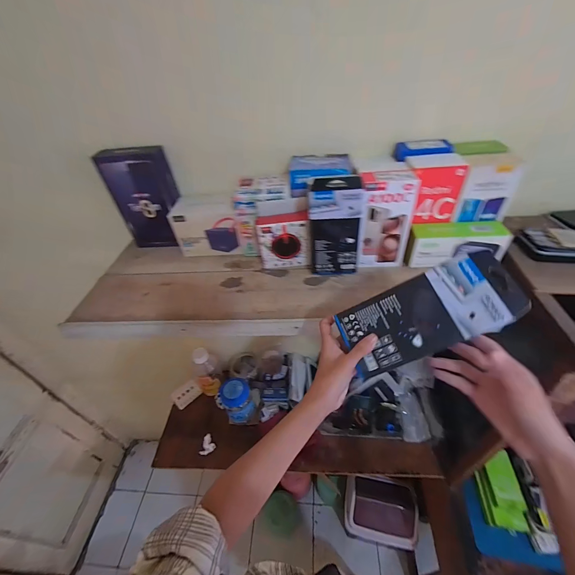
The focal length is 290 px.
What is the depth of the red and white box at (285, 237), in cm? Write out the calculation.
Edges: (286, 198), (285, 269)
True span ~ 15.1 cm
Span in the image = sqrt((286 - 285)**2 + (269 - 198)**2) = 71 px
Depth = focal length * true span / span in the image = 290 * 15.1 / 71 = 61.7 cm
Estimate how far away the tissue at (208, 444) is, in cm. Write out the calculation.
Edges: (210, 433), (203, 455)
True span ~ 7.9 cm
Span in the image = sqrt((210 - 203)**2 + (455 - 433)**2) = 23 px
Depth = focal length * true span / span in the image = 290 * 7.9 / 23 = 99.6 cm
